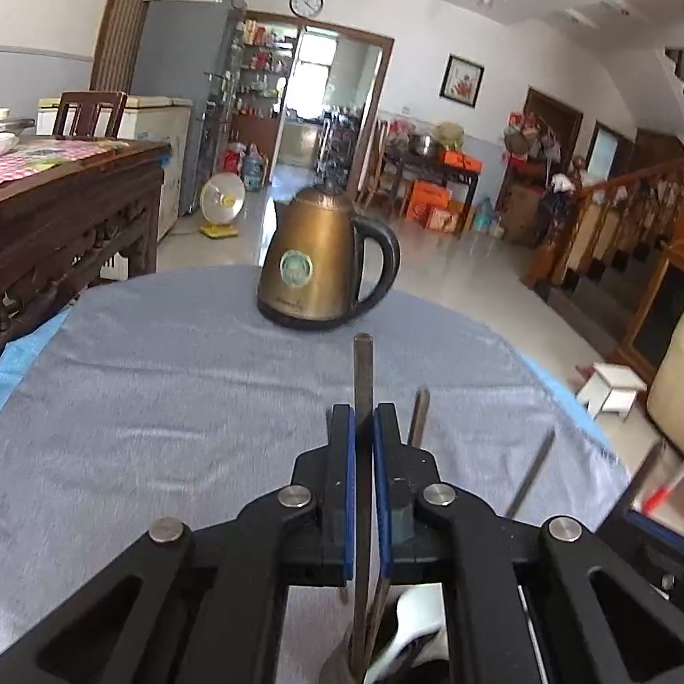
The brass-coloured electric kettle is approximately 7.9 inches in width.
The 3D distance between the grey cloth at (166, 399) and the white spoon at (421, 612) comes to 14.1 inches.
